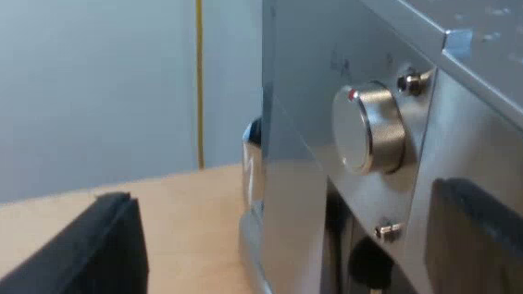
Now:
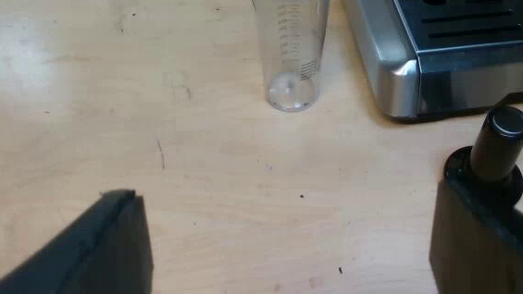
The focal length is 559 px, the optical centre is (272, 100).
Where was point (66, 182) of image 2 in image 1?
out of view
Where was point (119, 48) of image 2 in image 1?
out of view
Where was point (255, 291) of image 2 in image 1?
out of view
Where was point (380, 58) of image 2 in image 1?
out of view
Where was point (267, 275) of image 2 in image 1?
out of view
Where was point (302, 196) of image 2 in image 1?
out of view
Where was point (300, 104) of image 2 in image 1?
out of view
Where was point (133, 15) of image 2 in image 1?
out of view
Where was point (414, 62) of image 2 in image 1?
out of view
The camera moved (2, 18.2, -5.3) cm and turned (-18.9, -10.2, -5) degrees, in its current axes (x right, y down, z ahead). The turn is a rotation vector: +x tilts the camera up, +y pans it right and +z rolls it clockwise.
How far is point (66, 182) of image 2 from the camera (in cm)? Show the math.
Same point in image 1: out of view, so can't triangulate
Depth ≈ 38.4 cm
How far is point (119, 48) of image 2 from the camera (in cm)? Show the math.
Same point in image 1: out of view, so can't triangulate
Depth ≈ 46.7 cm
